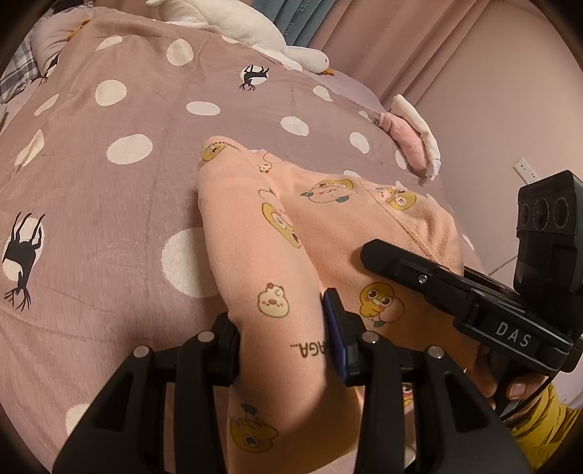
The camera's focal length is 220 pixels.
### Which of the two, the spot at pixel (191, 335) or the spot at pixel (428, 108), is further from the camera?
The farther one is the spot at pixel (428, 108).

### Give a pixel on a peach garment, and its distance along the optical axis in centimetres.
(328, 233), 14.1 centimeters

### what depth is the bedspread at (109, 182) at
Depth: 18.3 centimeters.

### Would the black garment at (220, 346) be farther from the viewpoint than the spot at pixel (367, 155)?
I don't see any black garment in this image.

